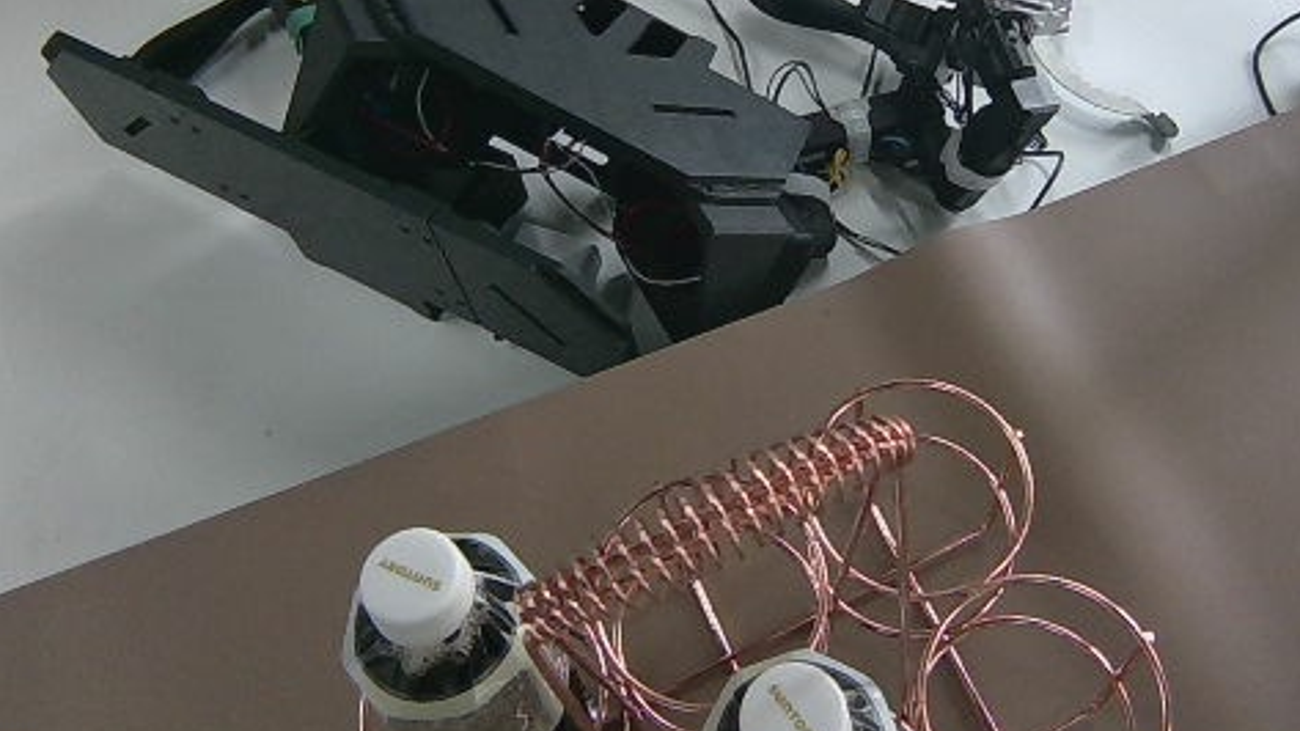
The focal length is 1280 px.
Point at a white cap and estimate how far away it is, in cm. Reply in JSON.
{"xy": [416, 581], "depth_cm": 36.5}
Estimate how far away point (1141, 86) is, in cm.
84.4
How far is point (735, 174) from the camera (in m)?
0.655
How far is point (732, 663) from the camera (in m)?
0.557
